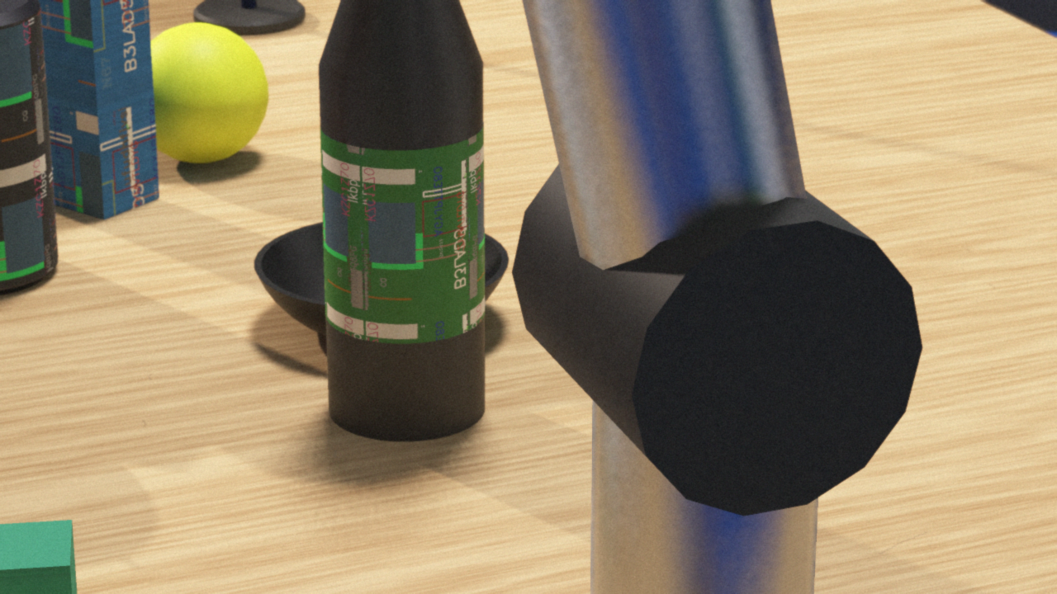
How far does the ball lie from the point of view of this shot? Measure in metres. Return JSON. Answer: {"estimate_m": 1.24}
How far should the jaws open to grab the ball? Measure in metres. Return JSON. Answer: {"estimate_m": 0.05}
